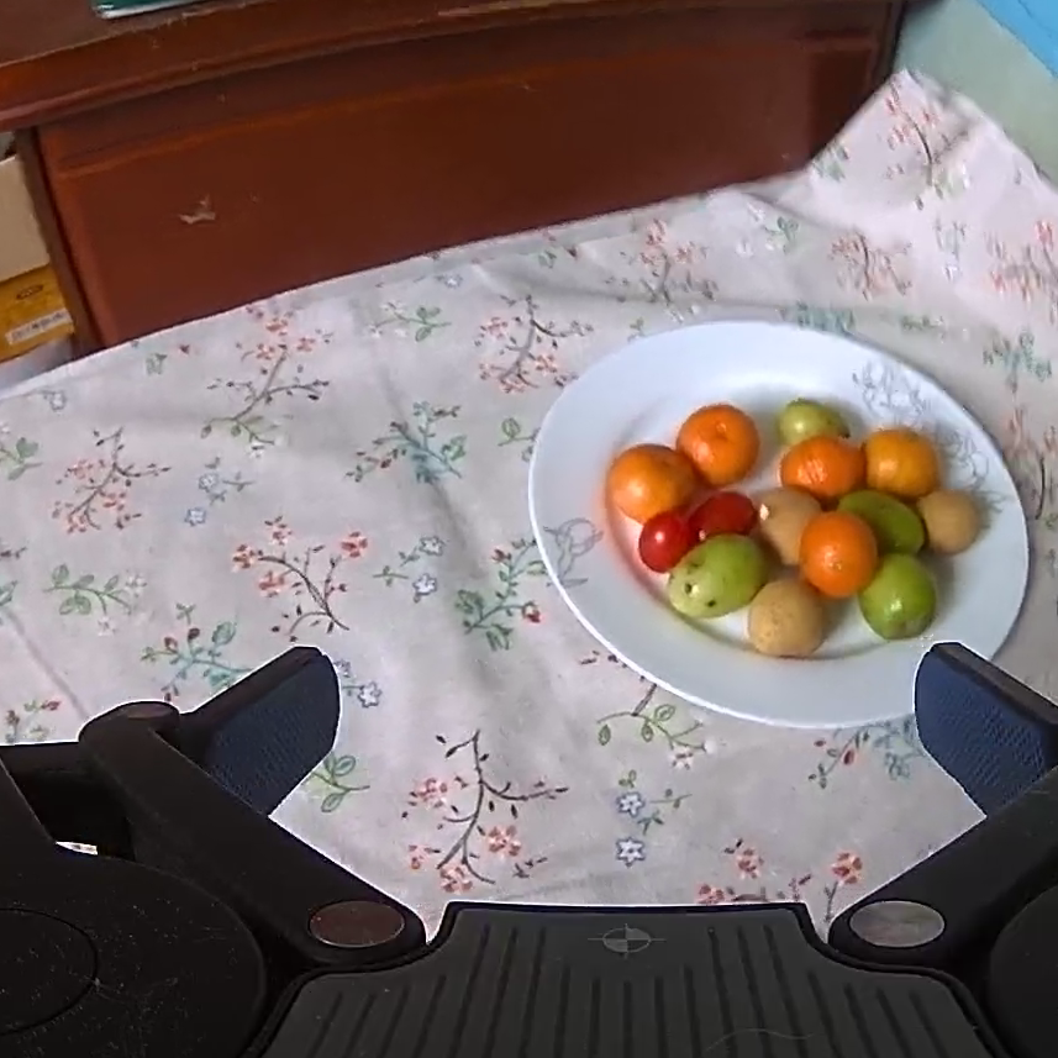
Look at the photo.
how wide would u say the white plate at pixel (637, 396) is
A. 58.6 centimetres
B. 34.6 centimetres
C. 12.1 centimetres
D. 20.5 centimetres
-> D. 20.5 centimetres
Could you estimate how far the floral cloth at pixel (205, 496) is from the camera?
A. 35.5 centimetres
B. 73.5 centimetres
C. 51.1 centimetres
D. 24.7 centimetres
-> A. 35.5 centimetres
Work out how far the white plate at pixel (637, 396) is from the camera's viewpoint.
A. 61.8 centimetres
B. 16.9 centimetres
C. 40.1 centimetres
D. 26.0 centimetres
-> C. 40.1 centimetres
